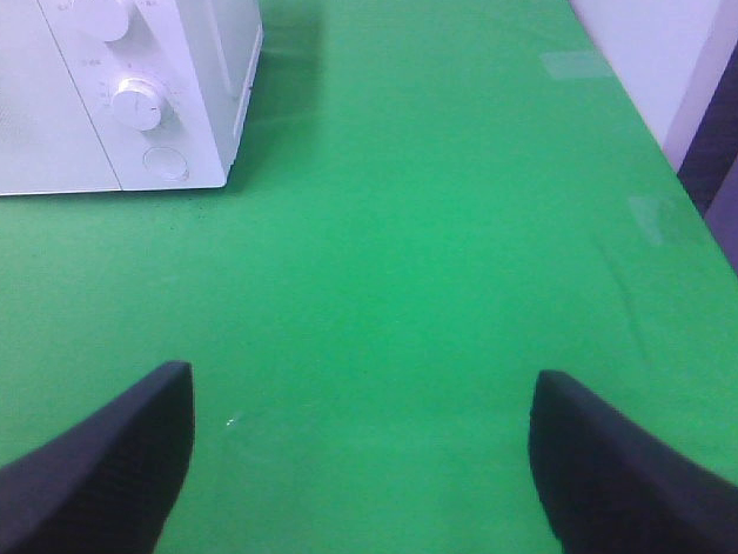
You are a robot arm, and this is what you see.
Which is more close to camera, pixel x=2, y=254 or pixel x=243, y=365?
Answer:
Pixel x=243, y=365 is in front.
What's farther from the viewpoint: pixel x=304, y=301 or pixel x=735, y=153?
Answer:
Pixel x=735, y=153 lies farther out.
What distance separates pixel x=692, y=106 from the camera? No need to be exact.
Answer:
Looks like 53 cm.
Depth check: is pixel x=388, y=479 in front of pixel x=159, y=332 from the camera's point of view? (yes/no)
Answer:
Yes.
Between pixel x=388, y=479 and pixel x=2, y=254, what's the distance? No need to be exact.
Answer:
Around 37 cm.
